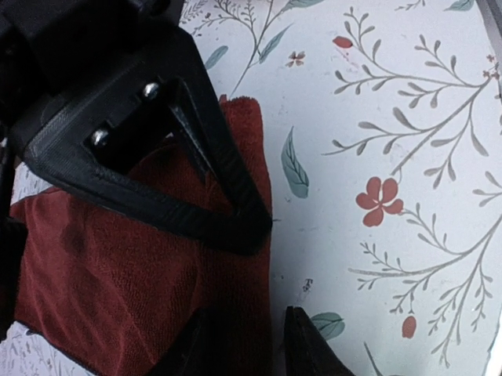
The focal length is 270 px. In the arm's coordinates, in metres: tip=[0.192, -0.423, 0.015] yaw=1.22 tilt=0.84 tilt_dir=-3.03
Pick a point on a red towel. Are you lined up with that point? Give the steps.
Red towel: pixel (96, 293)
Going straight down, the gripper lands at: (249, 319)
Gap right in the picture ≈ -0.104 m
Gap up in the picture ≈ -0.002 m
Picture right, in the arm's axes = (cos(yaw), sin(yaw)) = (cos(1.22), sin(1.22)) = (0.344, 0.939)
Picture up, in the arm's axes = (-sin(yaw), cos(yaw)) = (-0.939, 0.344)
Move = gap right × picture right + gap up × picture up = -0.104 × (0.344, 0.939) + (-0.002) × (-0.939, 0.344) = (-0.034, -0.098) m
New position = tip + move = (0.192, -0.423) + (-0.034, -0.098) = (0.158, -0.521) m
Length of the move = √((-0.034)² + (-0.098)²) = 0.104 m
Lined up (within 0.02 m)? 0.104 ≥ 0.02, so no
